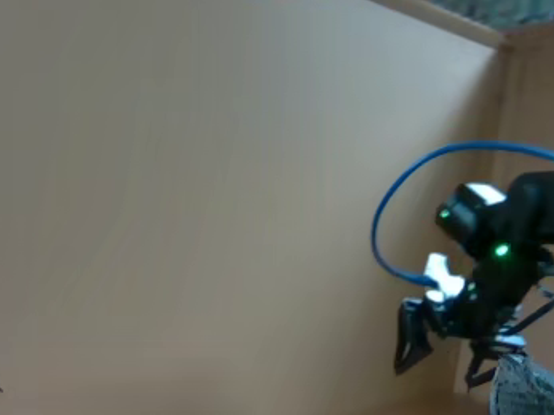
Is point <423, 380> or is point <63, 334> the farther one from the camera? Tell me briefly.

In this photo, of point <423, 380> and point <63, 334>, the more distant one is point <423, 380>.

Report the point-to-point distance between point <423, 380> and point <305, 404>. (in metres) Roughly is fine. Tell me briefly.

The distance from point <423, 380> to point <305, 404> is 0.31 meters.

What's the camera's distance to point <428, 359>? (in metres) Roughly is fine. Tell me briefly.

Measured from the camera, point <428, 359> is 1.08 meters away.

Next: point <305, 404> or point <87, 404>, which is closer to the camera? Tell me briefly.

Of point <305, 404> and point <87, 404>, nearest the camera position is point <87, 404>.

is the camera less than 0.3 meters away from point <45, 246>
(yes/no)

no

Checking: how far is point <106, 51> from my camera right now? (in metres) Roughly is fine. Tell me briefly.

Point <106, 51> sits 0.61 meters from the camera.

